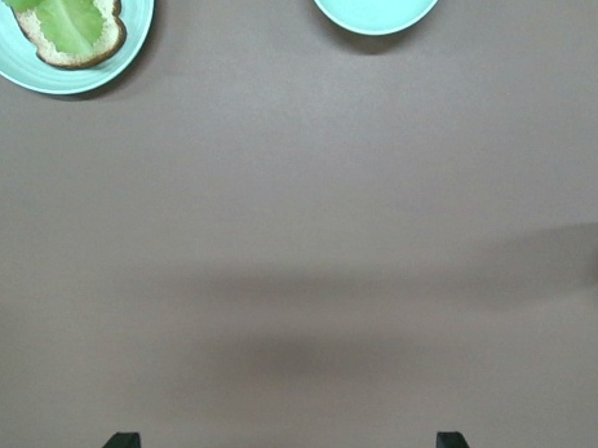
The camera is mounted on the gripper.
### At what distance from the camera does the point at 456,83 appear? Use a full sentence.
The point at 456,83 has a depth from the camera of 515 mm.

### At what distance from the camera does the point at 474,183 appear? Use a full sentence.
The point at 474,183 has a depth from the camera of 528 mm.

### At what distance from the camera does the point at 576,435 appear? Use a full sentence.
The point at 576,435 has a depth from the camera of 562 mm.

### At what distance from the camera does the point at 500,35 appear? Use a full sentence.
The point at 500,35 has a depth from the camera of 506 mm.

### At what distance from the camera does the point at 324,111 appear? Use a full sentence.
The point at 324,111 has a depth from the camera of 526 mm.

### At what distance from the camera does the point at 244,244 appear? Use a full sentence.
The point at 244,244 has a depth from the camera of 550 mm.

